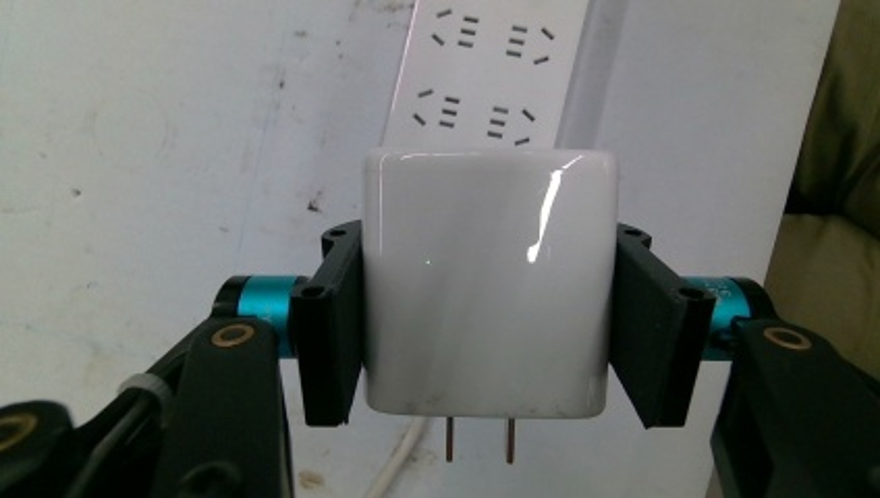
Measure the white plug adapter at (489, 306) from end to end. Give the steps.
True size ≈ 4.5 cm
Endpoints: (489, 150), (489, 416)
Size in pixels = 416 - 150 = 266 px
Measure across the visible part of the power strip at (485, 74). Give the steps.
True size ≈ 8.6 cm
Endpoints: (399, 74), (569, 74)
Size in pixels = 569 - 399 = 170 px
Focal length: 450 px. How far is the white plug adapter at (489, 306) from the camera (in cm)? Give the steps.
Depth = focal length × true size / size in pixels = 450 × 4.5 / 266 = 7.6 cm
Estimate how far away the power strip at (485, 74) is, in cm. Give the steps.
Depth = focal length × true size / size in pixels = 450 × 8.6 / 170 = 22.8 cm
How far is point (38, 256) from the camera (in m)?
0.285
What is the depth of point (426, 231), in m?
0.073
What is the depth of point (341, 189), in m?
0.266
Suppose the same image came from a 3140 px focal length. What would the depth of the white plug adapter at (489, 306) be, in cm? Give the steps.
Depth = focal length × true size / size in pixels = 3140 × 4.5 / 266 = 53.1 cm
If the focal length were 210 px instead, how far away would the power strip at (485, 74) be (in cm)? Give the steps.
Depth = focal length × true size / size in pixels = 210 × 8.6 / 170 = 10.6 cm
